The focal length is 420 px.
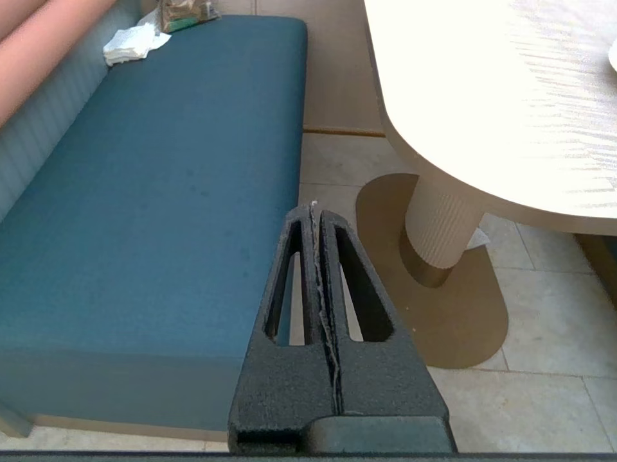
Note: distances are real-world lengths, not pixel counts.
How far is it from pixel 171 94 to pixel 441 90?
0.725 metres

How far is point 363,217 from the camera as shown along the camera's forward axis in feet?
4.808

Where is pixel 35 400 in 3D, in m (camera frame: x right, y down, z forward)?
(-0.491, 0.307, 0.717)

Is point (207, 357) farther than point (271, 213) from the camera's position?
No

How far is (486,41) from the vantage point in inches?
23.14

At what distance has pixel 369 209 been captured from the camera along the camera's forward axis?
149.7cm

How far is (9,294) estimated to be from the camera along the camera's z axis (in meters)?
0.585

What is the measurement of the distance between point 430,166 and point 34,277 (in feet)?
1.918

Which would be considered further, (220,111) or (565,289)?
(565,289)

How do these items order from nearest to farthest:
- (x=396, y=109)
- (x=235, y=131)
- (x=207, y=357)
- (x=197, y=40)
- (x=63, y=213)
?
(x=396, y=109) → (x=207, y=357) → (x=63, y=213) → (x=235, y=131) → (x=197, y=40)

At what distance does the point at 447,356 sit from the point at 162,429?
738 millimetres

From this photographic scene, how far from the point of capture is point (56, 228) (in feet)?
2.229

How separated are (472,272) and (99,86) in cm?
117.6

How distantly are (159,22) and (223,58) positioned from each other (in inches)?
12.73

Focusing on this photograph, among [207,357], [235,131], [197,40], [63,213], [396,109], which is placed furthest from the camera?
[197,40]

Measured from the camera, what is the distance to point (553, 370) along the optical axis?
115.7 cm

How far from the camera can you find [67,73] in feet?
2.966

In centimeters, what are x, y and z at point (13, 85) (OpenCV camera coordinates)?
(-46.2, -22.8, 62.6)

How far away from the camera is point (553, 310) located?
128.3 centimetres

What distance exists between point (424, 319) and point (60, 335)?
94.4cm

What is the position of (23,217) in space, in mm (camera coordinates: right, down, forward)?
(-492, -23, 691)

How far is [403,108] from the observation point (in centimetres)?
44.6

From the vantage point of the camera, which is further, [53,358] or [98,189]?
[98,189]
